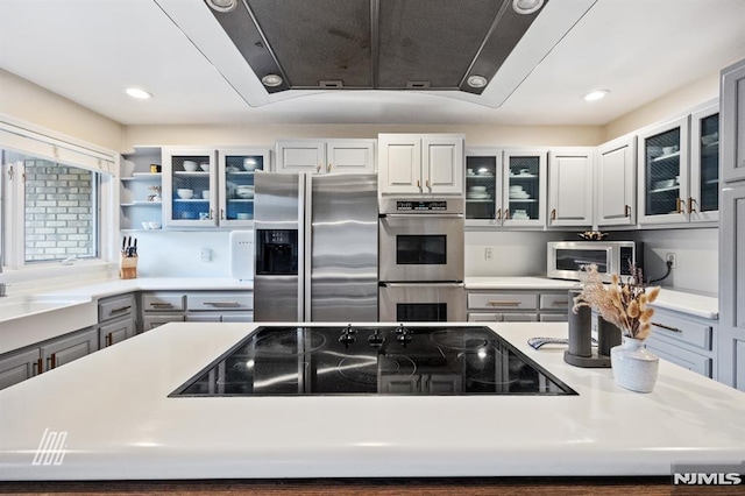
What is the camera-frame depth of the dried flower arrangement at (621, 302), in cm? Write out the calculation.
Edges: (573, 299), (651, 326)
Actual span across the view ≈ 20.6 cm
Apparent span = sqrt((651 - 573)^2 + (326 - 299)^2) = 83 px
Focal length ≈ 350 px
Distance = focal length * actual span / apparent span = 350 * 20.6 / 83 = 86.9 cm
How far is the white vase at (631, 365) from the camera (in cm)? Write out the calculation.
Edges: (634, 338), (634, 392)
Actual span across the view ≈ 13.1 cm
Apparent span = 392 - 338 = 54 px
Distance = focal length * actual span / apparent span = 350 * 13.1 / 54 = 84.9 cm
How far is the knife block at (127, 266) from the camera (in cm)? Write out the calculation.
Edges: (124, 253), (124, 279)
Actual span across the view ≈ 24.2 cm
Apparent span = 279 - 253 = 26 px
Distance = focal length * actual span / apparent span = 350 * 24.2 / 26 = 325.8 cm
